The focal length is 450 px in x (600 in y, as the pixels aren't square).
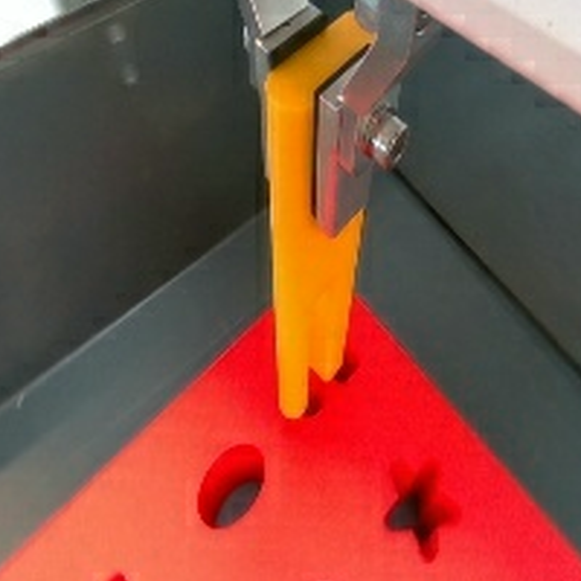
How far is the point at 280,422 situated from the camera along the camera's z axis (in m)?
0.243

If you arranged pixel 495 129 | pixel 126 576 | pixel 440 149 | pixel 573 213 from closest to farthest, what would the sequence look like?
pixel 126 576 → pixel 573 213 → pixel 495 129 → pixel 440 149

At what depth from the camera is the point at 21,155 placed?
0.827 feet

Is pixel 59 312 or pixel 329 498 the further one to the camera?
pixel 59 312

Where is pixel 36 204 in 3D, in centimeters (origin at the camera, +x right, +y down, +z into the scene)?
(-15.1, -3.8, 26.7)

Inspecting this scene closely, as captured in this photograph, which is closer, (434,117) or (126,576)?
(126,576)

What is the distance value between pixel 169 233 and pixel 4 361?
12.3 cm

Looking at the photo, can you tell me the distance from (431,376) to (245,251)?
15.3 centimetres

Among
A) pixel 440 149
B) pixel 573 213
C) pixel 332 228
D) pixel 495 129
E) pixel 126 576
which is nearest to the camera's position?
pixel 332 228

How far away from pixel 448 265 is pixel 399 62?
25.6 centimetres

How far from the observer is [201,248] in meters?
0.349

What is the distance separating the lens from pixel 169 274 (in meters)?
0.340

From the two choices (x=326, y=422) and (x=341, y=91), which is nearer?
(x=341, y=91)

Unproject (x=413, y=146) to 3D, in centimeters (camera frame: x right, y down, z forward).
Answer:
(10.3, -9.0, 37.2)

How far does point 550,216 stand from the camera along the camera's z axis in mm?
309

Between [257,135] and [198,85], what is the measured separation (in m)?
0.057

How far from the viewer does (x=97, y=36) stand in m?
0.251

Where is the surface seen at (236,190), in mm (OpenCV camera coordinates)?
(-41, -58, 348)

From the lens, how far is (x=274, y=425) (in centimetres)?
24.3

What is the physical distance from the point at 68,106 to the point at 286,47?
0.183 metres

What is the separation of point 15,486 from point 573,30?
1.063ft

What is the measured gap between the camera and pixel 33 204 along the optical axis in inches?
10.49

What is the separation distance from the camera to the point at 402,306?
0.329 meters
